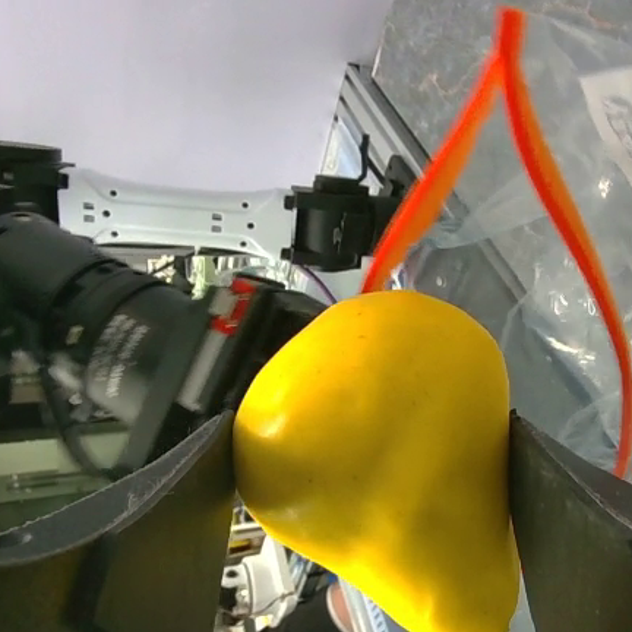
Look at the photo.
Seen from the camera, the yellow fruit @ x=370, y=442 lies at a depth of 12.9 centimeters.
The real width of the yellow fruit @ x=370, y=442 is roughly 6.5 centimeters.
